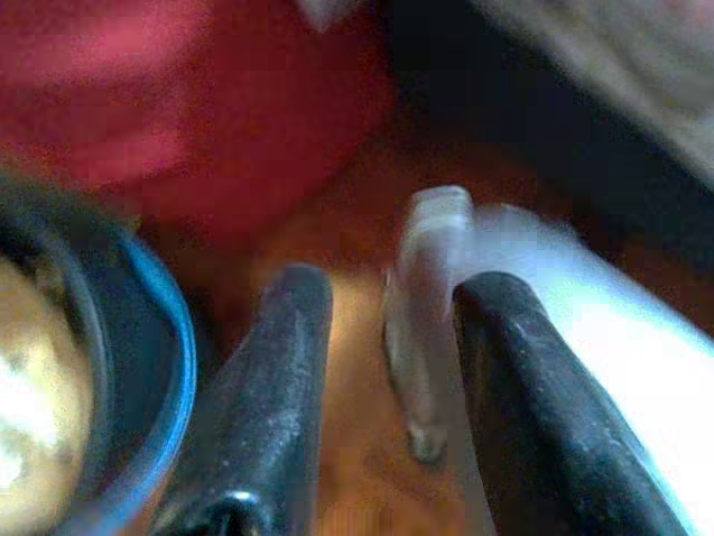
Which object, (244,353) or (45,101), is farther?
(45,101)

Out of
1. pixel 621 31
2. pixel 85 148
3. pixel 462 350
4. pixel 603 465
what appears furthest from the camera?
pixel 85 148

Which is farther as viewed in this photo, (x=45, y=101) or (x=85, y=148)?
(x=85, y=148)

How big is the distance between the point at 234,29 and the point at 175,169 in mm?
120

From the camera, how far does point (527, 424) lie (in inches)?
2.43

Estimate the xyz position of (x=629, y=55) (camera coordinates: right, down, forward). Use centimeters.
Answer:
(15.3, -12.0, 25.6)

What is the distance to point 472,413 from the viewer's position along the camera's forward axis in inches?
3.50

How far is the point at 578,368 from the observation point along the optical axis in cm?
6.5

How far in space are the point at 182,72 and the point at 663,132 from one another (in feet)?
1.042

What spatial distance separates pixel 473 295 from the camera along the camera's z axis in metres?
0.087

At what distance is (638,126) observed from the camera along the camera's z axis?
303 mm

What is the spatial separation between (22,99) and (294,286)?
0.821 feet

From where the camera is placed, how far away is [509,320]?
0.075 meters

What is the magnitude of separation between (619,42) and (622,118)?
67 millimetres

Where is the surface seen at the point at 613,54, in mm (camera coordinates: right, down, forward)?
(149, -124, 264)

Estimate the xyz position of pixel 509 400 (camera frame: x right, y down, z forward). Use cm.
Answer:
(2.2, 1.9, 6.7)

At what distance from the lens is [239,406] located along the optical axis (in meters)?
0.059

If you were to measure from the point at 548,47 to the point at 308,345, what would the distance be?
0.998 ft

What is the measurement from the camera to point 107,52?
0.263 meters

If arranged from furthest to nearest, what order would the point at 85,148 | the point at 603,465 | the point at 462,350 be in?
the point at 85,148 > the point at 462,350 > the point at 603,465

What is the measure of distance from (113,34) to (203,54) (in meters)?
0.061

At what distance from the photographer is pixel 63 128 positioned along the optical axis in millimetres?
278

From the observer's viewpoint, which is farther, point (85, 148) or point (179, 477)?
point (85, 148)
